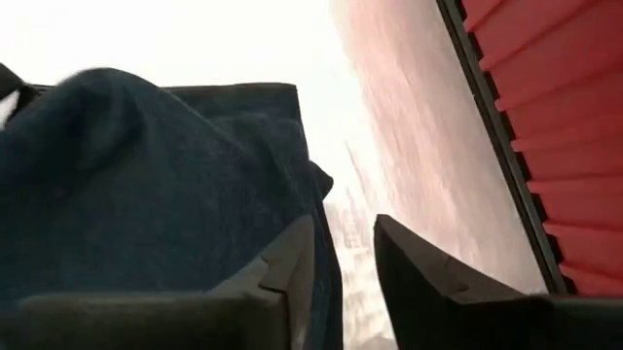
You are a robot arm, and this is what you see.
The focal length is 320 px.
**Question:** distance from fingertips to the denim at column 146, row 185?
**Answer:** 0.162 m

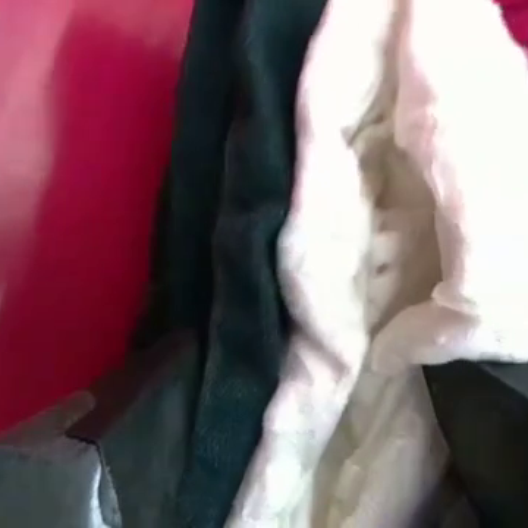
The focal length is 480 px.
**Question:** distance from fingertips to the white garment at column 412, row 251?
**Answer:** 0.032 m

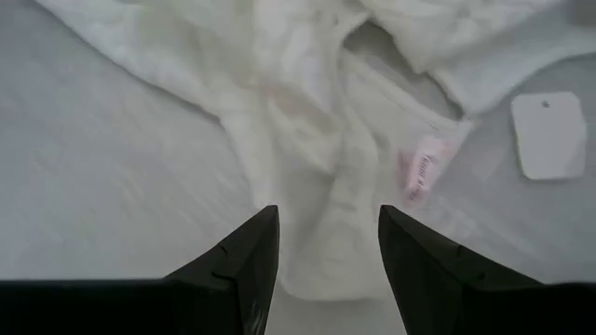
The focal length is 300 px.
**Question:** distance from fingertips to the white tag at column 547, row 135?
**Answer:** 0.147 m

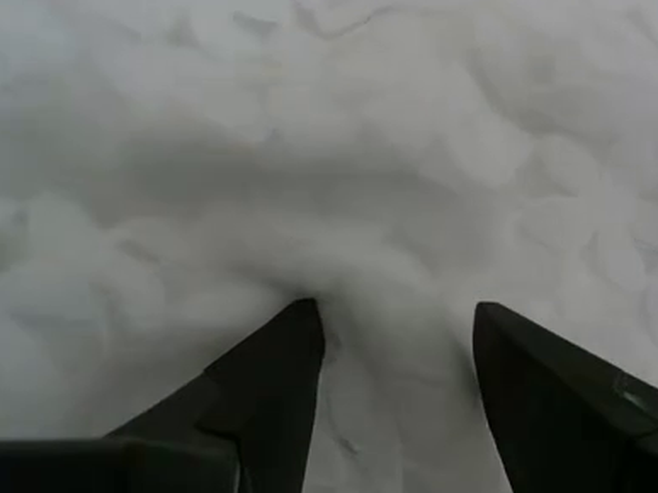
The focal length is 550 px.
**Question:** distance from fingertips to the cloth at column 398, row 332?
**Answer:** 0.002 m

